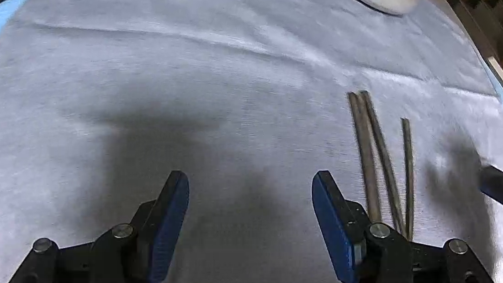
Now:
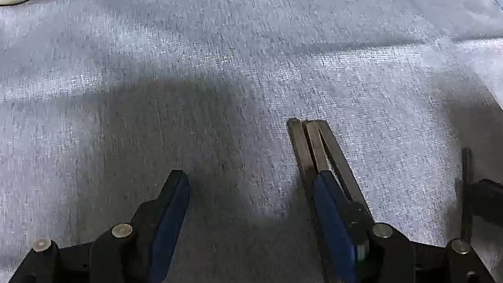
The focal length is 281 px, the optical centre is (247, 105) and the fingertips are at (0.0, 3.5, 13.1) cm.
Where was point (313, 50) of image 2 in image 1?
[362, 65]
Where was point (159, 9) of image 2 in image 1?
[283, 20]
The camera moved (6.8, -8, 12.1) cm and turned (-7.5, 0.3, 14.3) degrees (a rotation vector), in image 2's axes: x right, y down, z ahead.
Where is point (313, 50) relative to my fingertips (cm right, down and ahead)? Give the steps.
Match in image 1: (362, 65)
Lens distortion: too large to triangulate
Depth by eye ≈ 16.9 cm
Right of the camera = (x − centre x) × depth ÷ focal length = (313 − 247) × 16.9 ÷ 281 = 4.0 cm
Down from the camera = (y − centre y) × depth ÷ focal length = (50 − 105) × 16.9 ÷ 281 = -3.3 cm
From the fingertips = (right, down, depth) − fingertips = (4.0, -3.3, 16.9) − (0.0, 3.5, 13.1) = (4.0, -6.8, 3.8) cm
Between the fingers? no
